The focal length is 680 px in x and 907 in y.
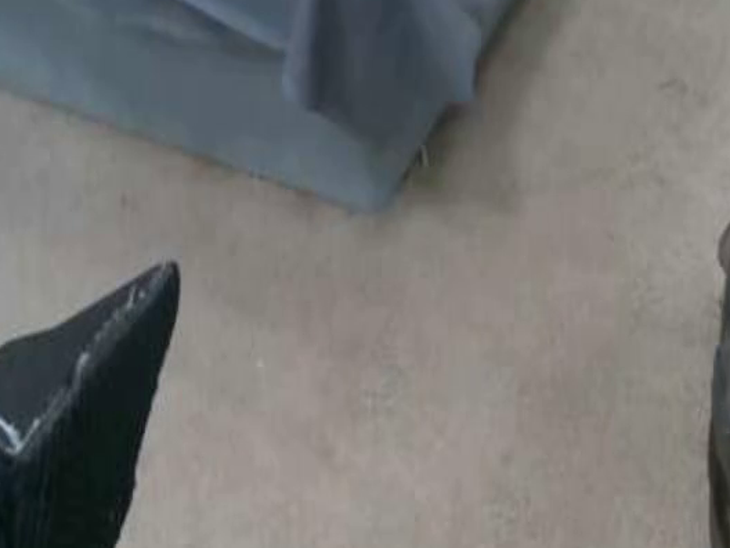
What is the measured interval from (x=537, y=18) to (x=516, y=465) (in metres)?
0.499

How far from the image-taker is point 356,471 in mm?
549

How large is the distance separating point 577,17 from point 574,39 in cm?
3.9

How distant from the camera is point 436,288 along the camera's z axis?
0.645m

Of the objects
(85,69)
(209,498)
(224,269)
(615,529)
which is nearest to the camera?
(615,529)

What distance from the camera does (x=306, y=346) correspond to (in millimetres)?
633

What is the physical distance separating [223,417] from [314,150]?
8.94 inches

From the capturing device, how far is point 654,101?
2.410ft

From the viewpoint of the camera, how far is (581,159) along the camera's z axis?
2.317 feet

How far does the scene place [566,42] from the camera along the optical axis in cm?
82.5

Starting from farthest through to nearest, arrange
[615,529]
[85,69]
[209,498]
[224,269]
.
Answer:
[85,69]
[224,269]
[209,498]
[615,529]

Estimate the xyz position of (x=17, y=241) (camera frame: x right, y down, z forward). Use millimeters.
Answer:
(-403, -27, 804)

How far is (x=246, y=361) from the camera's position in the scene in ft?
2.085

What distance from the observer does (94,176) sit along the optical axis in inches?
33.45

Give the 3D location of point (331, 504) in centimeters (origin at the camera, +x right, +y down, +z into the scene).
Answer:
(-2.6, 13.7, 53.5)

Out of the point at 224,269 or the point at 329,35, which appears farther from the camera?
the point at 224,269

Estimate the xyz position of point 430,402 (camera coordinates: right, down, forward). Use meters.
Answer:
(0.057, 0.082, 0.573)

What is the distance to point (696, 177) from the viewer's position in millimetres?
659

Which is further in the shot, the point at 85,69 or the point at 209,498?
the point at 85,69

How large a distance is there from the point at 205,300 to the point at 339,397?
7.10 inches

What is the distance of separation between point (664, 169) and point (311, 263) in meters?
0.360

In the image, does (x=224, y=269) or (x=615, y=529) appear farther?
(x=224, y=269)

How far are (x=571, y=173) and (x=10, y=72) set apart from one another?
0.767 meters
